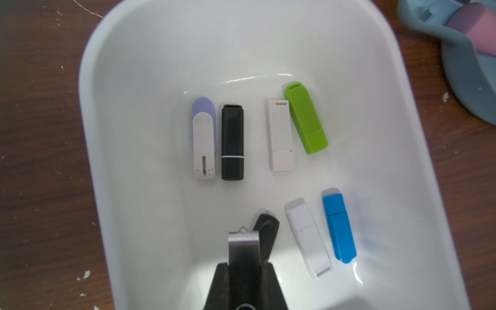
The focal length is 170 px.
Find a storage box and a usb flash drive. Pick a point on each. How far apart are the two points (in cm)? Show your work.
Storage box: pixel (87, 89), depth ≈ 6.7 cm
Usb flash drive: pixel (243, 247), depth ≈ 8.4 cm
Difference across the image ≈ 8.8 cm
Depth difference = 8.4 − 6.7 = 1.7 cm
Distance = √(difference across the image² + depth difference²) = √(8.8² + 1.7²) = 9.0 cm
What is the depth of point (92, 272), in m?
0.125
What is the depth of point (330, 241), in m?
0.149
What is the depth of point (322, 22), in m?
0.112
